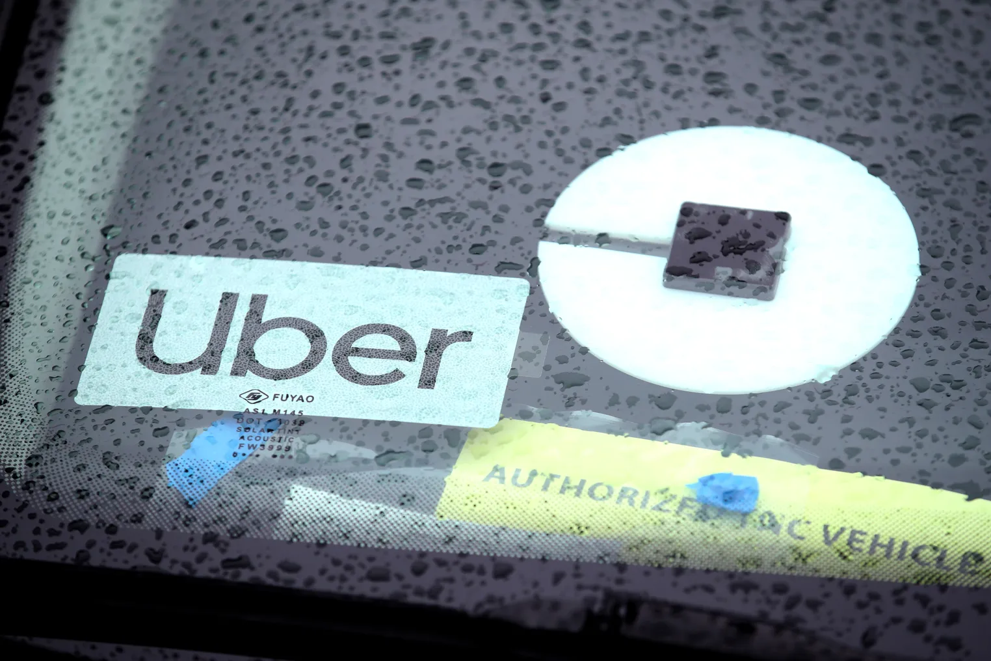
<question>Where along the depth axis is the white circular decal at column 722, row 329, counting from the camera?</question>
<answer>About 51.1cm</answer>
<question>real length of the white circular decal at column 722, row 329?</question>
<answer>About 12.5cm</answer>
<question>I want to know how far the blue tape piece at column 209, row 459 is from the camera.</question>
<answer>About 50.4cm</answer>
